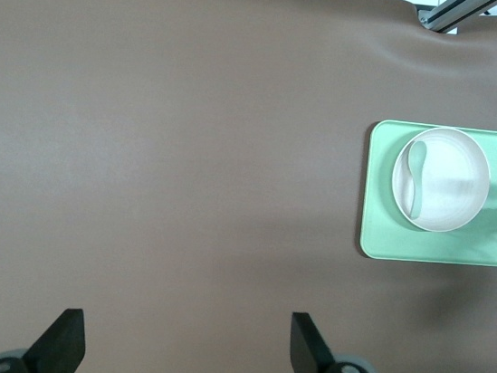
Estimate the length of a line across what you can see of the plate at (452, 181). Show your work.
True span ≈ 19.7 cm
Edge pixels: (441, 127), (441, 231)
Span in pixels = 231 - 127 = 104 px
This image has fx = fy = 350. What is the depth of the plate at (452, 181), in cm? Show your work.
Depth = focal length * true span / span in pixels = 350 * 19.7 / 104 = 66.3 cm
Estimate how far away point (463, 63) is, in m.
0.680
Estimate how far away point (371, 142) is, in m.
0.661
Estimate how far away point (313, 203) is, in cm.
66.7
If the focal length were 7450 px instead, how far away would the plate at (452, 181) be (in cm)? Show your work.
Depth = focal length * true span / span in pixels = 7450 * 19.7 / 104 = 1411.2 cm
